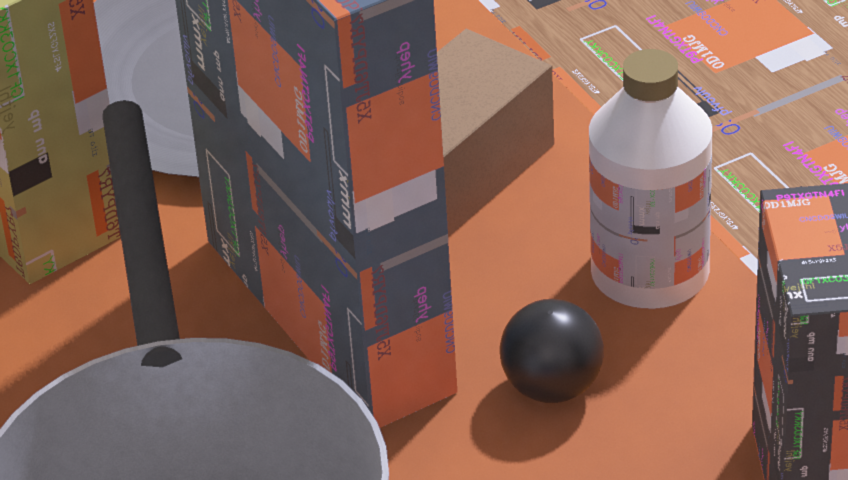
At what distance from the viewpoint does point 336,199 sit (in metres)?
1.431

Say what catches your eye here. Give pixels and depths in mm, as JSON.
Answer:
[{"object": "ball", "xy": [551, 350], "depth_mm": 1495}]

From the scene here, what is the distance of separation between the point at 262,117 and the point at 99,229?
200mm

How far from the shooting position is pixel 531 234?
1641mm

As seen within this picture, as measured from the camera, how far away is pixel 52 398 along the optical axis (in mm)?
1400

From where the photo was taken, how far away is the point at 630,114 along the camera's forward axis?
1.521m

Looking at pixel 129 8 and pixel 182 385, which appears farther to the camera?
pixel 129 8

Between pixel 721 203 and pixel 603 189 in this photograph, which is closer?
pixel 603 189

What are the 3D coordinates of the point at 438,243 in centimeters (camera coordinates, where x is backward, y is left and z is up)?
(-146.7, -0.8, -0.2)

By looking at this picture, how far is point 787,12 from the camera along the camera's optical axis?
123.69 inches

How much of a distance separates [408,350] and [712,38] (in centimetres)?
166.8

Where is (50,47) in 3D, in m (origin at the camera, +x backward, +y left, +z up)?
(-1.546, 0.206, 0.106)

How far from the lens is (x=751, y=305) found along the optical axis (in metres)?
1.585

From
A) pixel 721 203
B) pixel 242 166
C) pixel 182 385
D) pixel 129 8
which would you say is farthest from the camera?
pixel 721 203

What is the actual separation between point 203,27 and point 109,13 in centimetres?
30.8

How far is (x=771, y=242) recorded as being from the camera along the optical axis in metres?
1.378

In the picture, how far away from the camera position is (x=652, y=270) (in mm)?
1568

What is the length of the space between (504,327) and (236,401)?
20.4 centimetres
